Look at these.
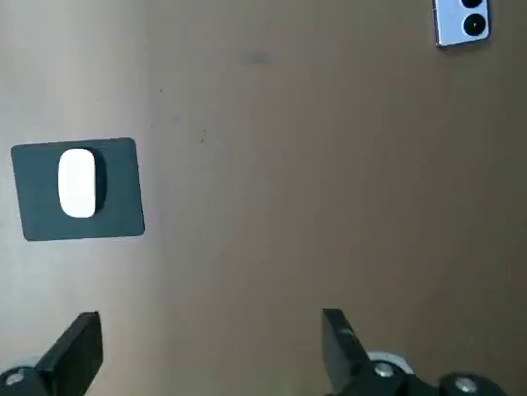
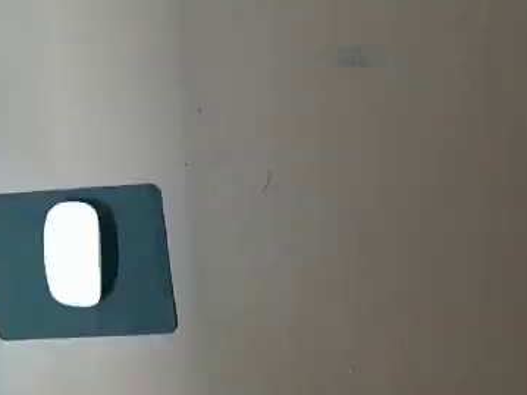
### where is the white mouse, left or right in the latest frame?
Left

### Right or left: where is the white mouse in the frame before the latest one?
Left

